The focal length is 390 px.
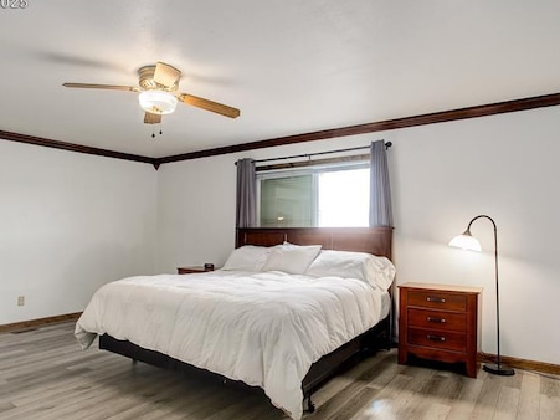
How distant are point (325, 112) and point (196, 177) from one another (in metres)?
2.68

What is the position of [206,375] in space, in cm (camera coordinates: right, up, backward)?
(-50, -113, -259)

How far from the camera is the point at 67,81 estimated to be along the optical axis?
313 centimetres

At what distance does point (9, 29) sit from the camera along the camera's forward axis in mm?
2337

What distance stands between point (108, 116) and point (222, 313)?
8.67 feet

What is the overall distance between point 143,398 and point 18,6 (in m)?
2.56

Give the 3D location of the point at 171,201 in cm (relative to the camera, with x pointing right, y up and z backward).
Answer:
(-174, 12, -627)

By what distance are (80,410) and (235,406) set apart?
104 centimetres

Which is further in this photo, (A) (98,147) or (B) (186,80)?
(A) (98,147)

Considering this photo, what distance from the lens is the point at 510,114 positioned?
3.63 meters

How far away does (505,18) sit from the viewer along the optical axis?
225cm

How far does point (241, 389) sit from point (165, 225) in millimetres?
4300

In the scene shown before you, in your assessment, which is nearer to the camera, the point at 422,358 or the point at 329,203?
the point at 422,358

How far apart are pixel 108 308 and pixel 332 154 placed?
9.55 ft

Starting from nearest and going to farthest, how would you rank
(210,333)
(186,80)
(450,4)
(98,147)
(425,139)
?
(450,4) < (210,333) < (186,80) < (425,139) < (98,147)

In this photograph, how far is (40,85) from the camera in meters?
3.20

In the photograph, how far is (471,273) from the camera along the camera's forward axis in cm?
373

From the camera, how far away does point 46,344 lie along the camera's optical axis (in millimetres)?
4016

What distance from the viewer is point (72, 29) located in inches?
91.9

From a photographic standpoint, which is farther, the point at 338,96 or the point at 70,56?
the point at 338,96

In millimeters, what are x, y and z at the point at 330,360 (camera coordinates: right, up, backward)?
(363, -1082, -2753)

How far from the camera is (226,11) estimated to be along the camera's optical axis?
2167 mm

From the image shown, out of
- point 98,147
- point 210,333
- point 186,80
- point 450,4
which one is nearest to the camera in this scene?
point 450,4
